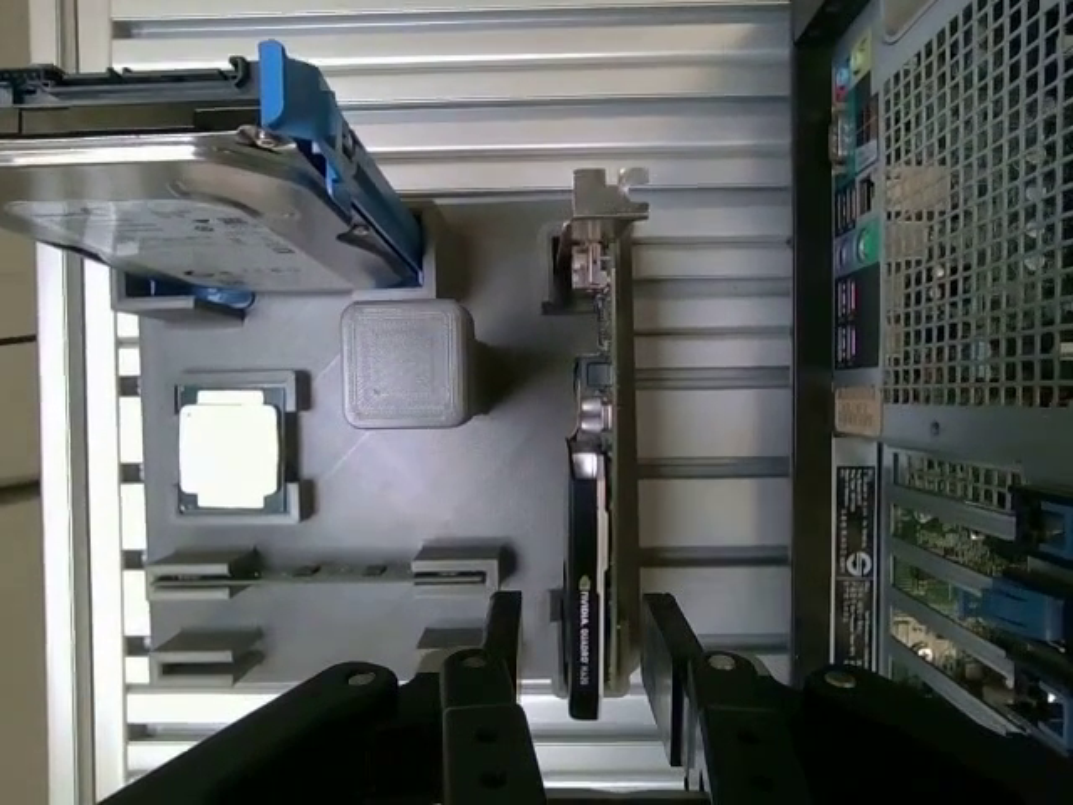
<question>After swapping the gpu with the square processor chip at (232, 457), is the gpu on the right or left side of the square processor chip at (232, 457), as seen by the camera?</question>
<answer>left</answer>
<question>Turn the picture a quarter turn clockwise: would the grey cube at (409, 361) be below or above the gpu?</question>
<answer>above</answer>
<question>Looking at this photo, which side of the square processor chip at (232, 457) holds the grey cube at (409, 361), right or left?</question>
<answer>right</answer>
